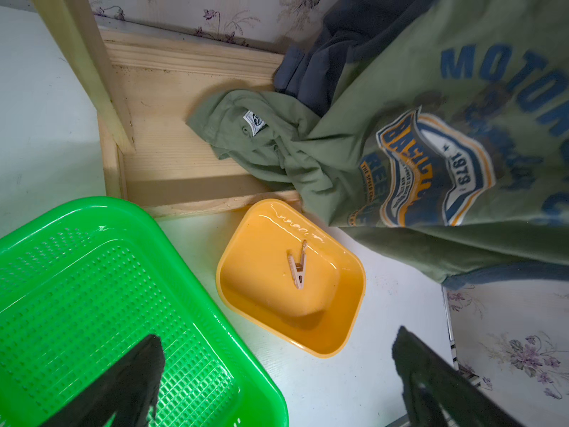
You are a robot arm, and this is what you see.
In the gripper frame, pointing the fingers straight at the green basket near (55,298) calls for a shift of 28.1 centimeters left and 13.9 centimeters down.
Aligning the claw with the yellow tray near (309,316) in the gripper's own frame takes 5.3 centimeters right and 26.8 centimeters down.
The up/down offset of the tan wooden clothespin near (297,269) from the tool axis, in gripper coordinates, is 19.7 centimeters down.
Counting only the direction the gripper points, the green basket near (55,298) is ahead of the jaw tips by 15.8 centimeters.
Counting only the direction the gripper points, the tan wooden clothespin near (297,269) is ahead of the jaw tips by 28.1 centimeters.
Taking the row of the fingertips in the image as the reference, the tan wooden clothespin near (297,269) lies above it.
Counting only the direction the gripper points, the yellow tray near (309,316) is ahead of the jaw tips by 24.4 centimeters.
